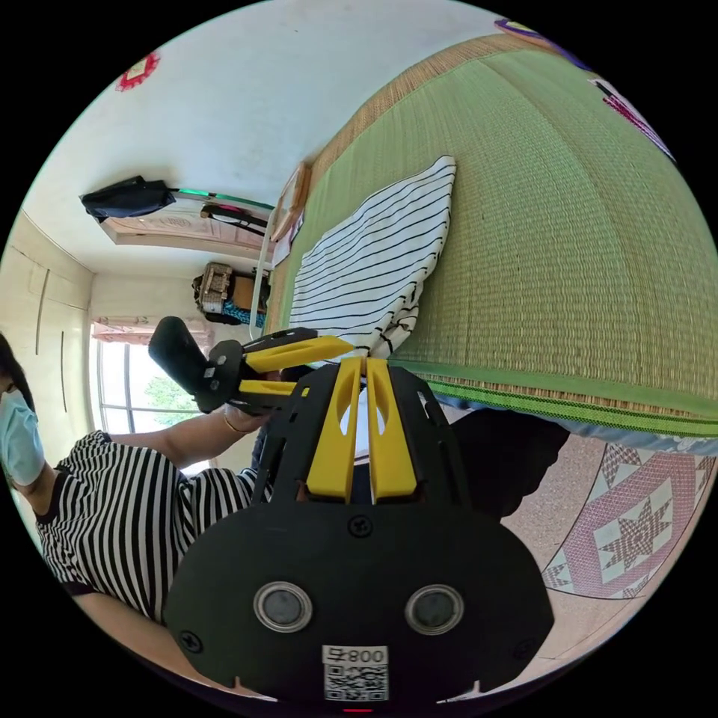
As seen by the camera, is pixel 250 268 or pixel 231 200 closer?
pixel 231 200

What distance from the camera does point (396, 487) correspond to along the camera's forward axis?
61mm

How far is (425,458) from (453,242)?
0.272m

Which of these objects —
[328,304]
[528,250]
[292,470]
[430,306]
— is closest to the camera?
[292,470]

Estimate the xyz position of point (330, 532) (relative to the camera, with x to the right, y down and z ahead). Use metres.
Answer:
(-0.008, 0.042, 0.043)

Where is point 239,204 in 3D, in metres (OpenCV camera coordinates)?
(-0.814, -1.058, 1.005)

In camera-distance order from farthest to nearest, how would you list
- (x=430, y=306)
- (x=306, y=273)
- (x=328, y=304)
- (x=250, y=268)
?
(x=250, y=268), (x=306, y=273), (x=328, y=304), (x=430, y=306)

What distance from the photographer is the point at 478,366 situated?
0.208 meters

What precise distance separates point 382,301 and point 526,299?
0.673 feet

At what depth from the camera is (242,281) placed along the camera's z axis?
2158mm

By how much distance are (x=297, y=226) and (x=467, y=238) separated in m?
0.850

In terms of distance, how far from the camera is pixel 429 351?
0.260 metres

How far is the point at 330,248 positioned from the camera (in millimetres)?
506

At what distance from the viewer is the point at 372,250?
355 millimetres

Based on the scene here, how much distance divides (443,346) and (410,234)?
17.9 centimetres

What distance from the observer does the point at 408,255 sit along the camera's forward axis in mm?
281

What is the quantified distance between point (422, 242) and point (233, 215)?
4.819ft

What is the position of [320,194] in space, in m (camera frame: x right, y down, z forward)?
(-0.162, -0.643, 0.635)

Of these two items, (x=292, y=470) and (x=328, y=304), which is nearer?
(x=292, y=470)

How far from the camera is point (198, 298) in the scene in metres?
1.893

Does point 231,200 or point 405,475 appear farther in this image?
point 231,200

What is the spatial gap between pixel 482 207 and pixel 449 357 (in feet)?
0.654

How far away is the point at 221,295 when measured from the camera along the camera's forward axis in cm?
193.4
